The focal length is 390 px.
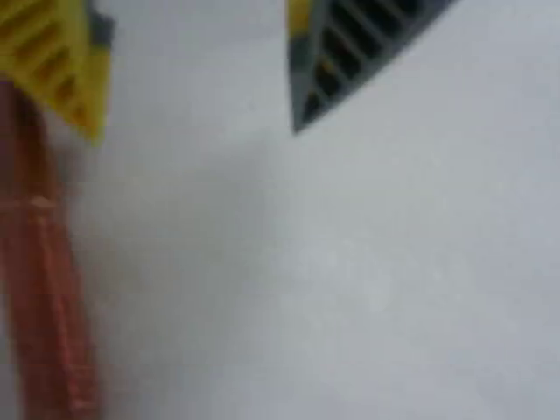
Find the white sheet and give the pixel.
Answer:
[375, 263]

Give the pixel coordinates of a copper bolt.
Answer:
[48, 289]

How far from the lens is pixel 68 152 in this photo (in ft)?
0.491

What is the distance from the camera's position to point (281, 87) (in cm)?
13.8

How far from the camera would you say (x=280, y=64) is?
0.442 feet

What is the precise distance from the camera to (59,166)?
0.152 metres

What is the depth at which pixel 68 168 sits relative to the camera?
15.2 centimetres

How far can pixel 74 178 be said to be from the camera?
154mm

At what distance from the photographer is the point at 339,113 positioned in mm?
141

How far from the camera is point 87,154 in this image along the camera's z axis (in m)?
0.149

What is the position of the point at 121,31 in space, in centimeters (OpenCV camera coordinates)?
(-5.3, -5.9, 13.2)
